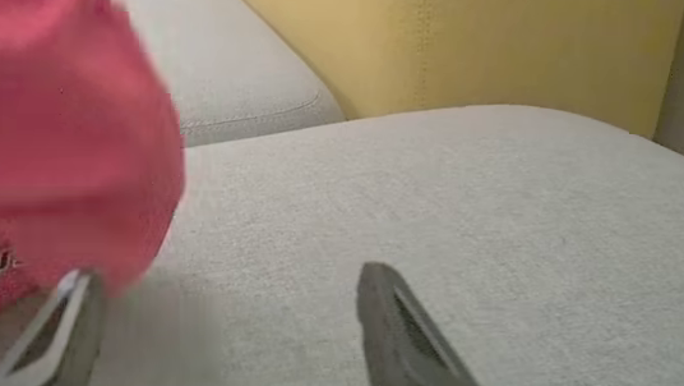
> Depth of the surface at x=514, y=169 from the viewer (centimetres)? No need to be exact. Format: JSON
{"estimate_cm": 41}
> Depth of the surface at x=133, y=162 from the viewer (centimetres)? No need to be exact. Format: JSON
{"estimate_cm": 18}
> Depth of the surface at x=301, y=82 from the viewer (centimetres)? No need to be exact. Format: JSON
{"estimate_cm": 70}
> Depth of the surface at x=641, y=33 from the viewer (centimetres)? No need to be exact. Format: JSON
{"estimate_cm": 70}
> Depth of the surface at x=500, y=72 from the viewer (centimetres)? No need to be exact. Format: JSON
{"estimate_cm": 66}
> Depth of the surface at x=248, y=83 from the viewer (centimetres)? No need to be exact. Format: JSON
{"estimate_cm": 68}
